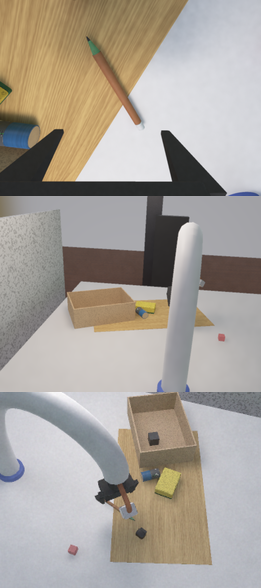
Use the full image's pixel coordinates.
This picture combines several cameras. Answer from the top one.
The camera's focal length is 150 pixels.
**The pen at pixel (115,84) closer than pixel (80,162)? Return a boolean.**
true

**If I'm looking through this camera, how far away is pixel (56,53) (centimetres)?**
16.8

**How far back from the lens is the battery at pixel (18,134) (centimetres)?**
19.7

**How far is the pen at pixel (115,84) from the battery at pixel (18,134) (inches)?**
5.6

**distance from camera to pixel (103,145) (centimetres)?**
25.0

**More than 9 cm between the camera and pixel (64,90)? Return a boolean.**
true

